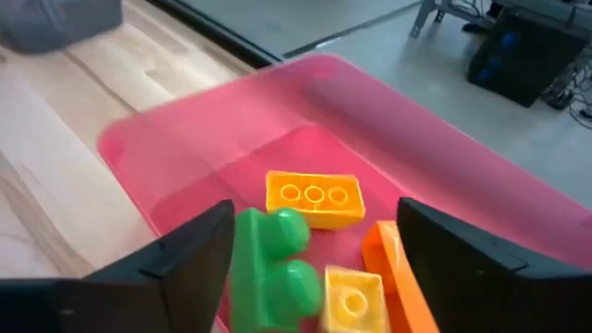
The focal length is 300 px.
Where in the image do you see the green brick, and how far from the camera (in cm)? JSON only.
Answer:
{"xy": [275, 271], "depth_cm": 14.9}

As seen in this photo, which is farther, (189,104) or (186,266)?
(189,104)

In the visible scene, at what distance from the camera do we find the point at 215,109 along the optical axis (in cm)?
20.5

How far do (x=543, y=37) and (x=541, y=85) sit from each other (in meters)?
0.297

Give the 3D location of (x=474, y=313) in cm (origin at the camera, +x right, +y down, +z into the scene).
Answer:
(4.1, 3.5, 6.9)

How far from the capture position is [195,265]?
7.3cm

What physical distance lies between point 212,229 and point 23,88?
0.969 feet

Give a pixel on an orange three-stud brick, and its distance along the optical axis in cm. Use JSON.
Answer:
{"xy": [314, 198], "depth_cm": 20.3}

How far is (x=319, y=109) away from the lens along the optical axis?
0.904 ft

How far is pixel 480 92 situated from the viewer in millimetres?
2077

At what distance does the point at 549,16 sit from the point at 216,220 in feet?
8.016

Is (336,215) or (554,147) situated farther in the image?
(554,147)

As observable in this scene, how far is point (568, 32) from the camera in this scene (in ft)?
5.581

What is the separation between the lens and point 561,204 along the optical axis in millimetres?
187

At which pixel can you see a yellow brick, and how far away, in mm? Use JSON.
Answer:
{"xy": [351, 302], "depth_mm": 155}

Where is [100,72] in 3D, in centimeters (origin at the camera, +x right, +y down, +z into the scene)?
(-19.2, -8.9, 29.4)

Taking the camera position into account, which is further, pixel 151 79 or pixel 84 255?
pixel 151 79

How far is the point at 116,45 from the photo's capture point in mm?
329

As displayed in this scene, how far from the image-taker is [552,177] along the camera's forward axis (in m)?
1.599

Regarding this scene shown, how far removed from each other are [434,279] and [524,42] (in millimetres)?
2379
